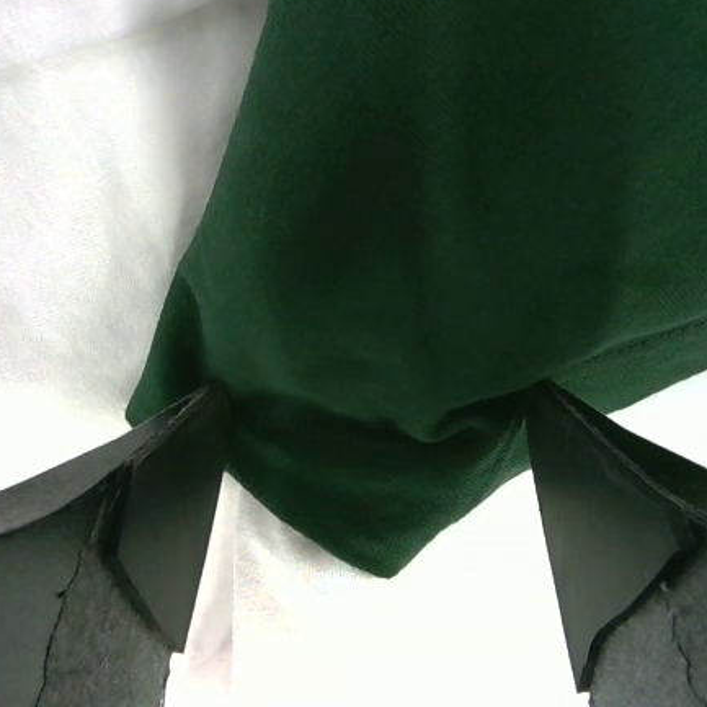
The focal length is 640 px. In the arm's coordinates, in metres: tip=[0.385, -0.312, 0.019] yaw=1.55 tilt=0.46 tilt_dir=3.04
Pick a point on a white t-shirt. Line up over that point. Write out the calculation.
White t-shirt: at (15, 217)
Going straight down, the gripper lands at: (374, 397)
Error right in the image ≈ -0.074 m
Error up in the image ≈ 0.042 m
Image right, in the arm's axes = (cos(yaw), sin(yaw)) = (cos(1.55), sin(1.55)) = (0.021, 1.000)
Image up, in the arm's axes = (-sin(yaw), cos(yaw)) = (-1.000, 0.021)
Move = error right × image right + error up × image up = -0.074 × (0.021, 1.000) + 0.042 × (-1.000, 0.021) = (-0.044, -0.073) m
Target = tip + move = (0.385, -0.312) + (-0.044, -0.073) = (0.341, -0.385) m
Distance to move = √((-0.044)² + (-0.073)²) = 0.085 m
Lined up to begin with (within 0.02 m)? 0.085 ≥ 0.02, so no
